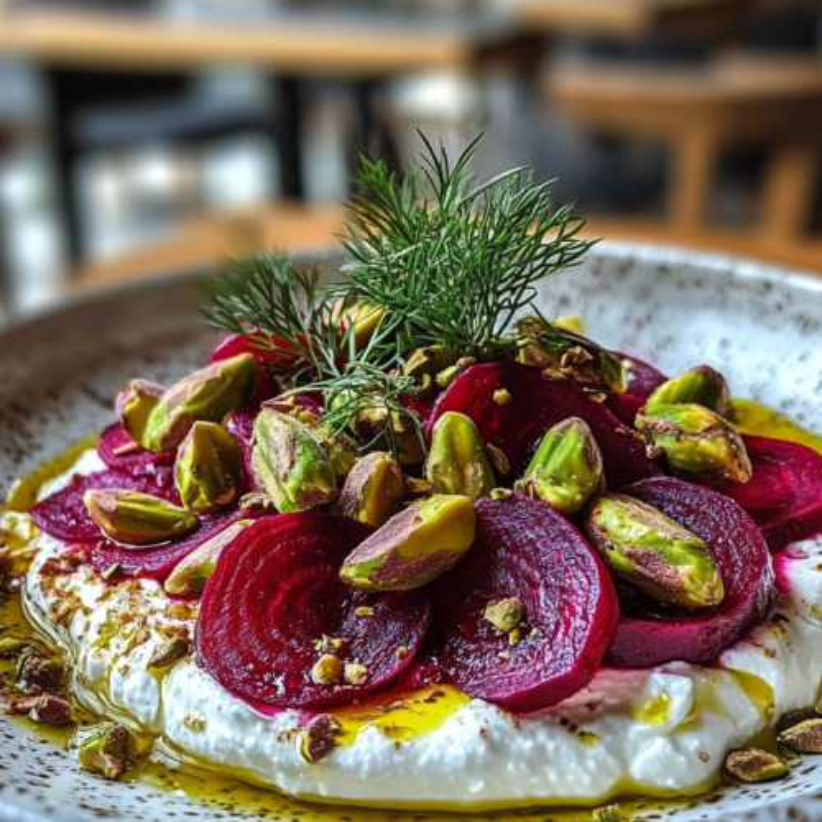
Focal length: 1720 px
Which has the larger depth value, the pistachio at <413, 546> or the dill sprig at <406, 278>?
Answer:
The dill sprig.
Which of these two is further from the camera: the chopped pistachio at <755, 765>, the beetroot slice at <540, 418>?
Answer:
The beetroot slice.
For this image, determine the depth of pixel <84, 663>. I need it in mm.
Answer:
About 256mm.
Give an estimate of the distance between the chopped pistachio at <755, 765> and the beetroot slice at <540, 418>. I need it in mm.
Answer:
About 65mm.
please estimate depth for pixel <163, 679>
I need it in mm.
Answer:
About 249mm.
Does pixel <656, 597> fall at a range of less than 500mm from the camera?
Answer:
Yes.
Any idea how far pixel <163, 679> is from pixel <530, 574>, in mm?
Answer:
About 55mm.
